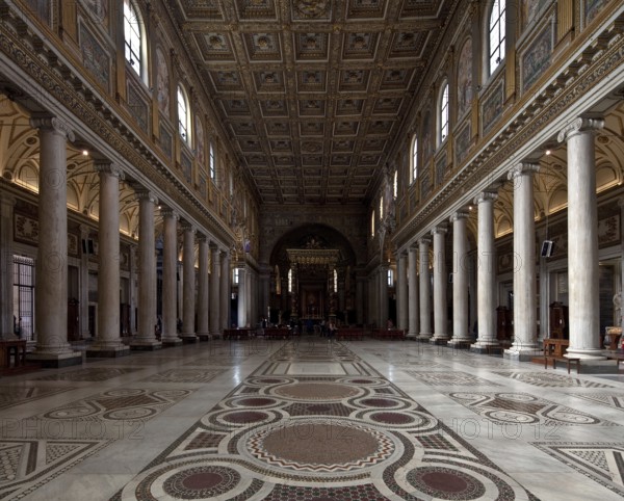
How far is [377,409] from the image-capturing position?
19.1 ft

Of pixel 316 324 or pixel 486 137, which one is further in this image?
pixel 316 324

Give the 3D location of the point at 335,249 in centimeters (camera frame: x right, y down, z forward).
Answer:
(212, -5, 4238)

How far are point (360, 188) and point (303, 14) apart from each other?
21808mm

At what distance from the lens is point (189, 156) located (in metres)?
20.1

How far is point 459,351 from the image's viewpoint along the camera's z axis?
15.5 metres

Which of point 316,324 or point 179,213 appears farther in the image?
point 316,324

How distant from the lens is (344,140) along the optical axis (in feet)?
93.8

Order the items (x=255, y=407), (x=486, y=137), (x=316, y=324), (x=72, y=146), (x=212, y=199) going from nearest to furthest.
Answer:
1. (x=255, y=407)
2. (x=72, y=146)
3. (x=486, y=137)
4. (x=212, y=199)
5. (x=316, y=324)

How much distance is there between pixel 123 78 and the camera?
12984mm

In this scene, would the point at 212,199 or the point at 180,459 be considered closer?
the point at 180,459

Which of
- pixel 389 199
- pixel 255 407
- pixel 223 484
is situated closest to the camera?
pixel 223 484

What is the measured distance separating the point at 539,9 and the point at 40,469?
504 inches

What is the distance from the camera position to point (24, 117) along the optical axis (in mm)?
14984

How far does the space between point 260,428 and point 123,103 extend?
11.1m

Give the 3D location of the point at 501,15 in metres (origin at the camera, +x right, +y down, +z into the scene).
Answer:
(5.39, -6.69, 13.30)

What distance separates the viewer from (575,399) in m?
6.53

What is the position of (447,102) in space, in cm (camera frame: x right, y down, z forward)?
(531, -579, 1831)

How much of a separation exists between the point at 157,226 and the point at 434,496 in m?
31.0

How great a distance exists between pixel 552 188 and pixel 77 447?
65.7ft

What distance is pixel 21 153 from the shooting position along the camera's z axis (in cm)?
1666

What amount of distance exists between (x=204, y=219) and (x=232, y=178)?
8430mm

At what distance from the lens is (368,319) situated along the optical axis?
4041 centimetres
